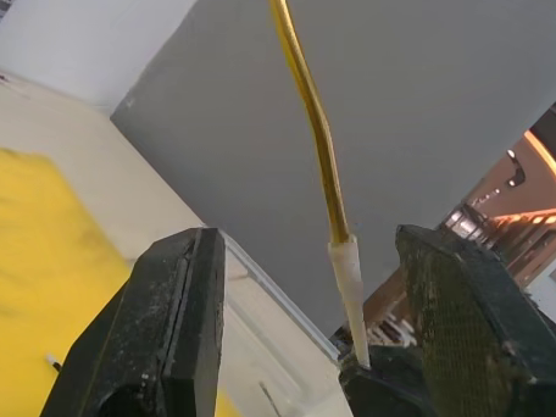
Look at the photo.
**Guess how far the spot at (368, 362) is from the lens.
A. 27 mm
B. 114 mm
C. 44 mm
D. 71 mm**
B

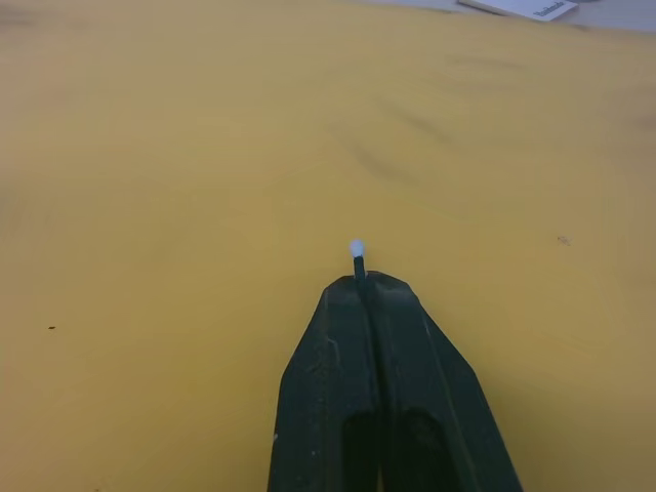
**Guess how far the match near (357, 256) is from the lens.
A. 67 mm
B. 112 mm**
B

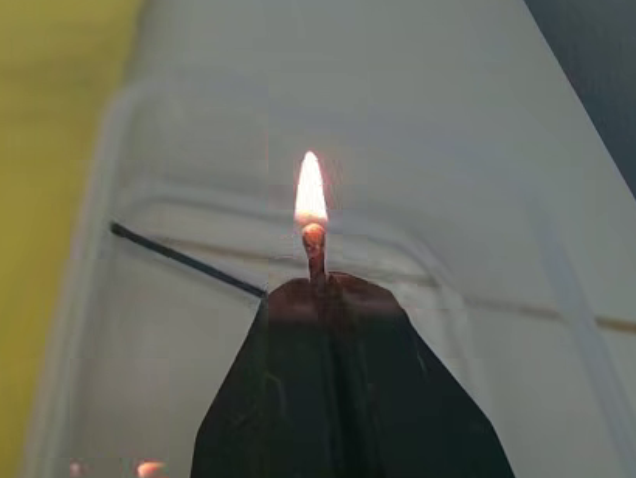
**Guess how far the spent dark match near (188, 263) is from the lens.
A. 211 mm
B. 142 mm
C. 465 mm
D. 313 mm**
A

